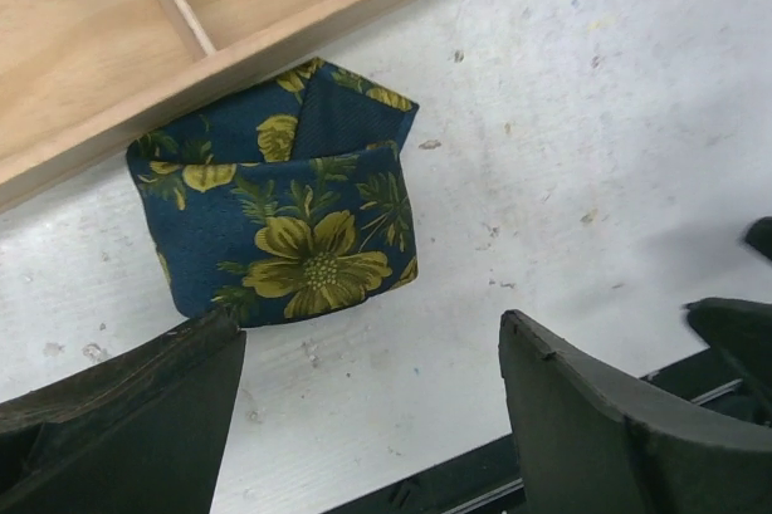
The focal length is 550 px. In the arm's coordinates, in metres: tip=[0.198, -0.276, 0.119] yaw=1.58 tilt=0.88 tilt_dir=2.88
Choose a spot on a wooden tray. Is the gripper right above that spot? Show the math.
Wooden tray: pixel (38, 49)
Going straight down, the gripper lands at: (329, 297)
Error right in the image ≈ -0.105 m
Error up in the image ≈ 0.094 m
Image right, in the arm's axes = (cos(yaw), sin(yaw)) = (cos(1.58), sin(1.58)) = (-0.009, 1.000)
Image up, in the arm's axes = (-sin(yaw), cos(yaw)) = (-1.000, -0.009)
Move = error right × image right + error up × image up = -0.105 × (-0.009, 1.000) + 0.094 × (-1.000, -0.009) = (-0.093, -0.106) m
New position = tip + move = (0.198, -0.276) + (-0.093, -0.106) = (0.105, -0.382) m
Distance to move = √((-0.093)² + (-0.106)²) = 0.141 m
Lined up (within 0.02 m)? 0.141 ≥ 0.02, so no
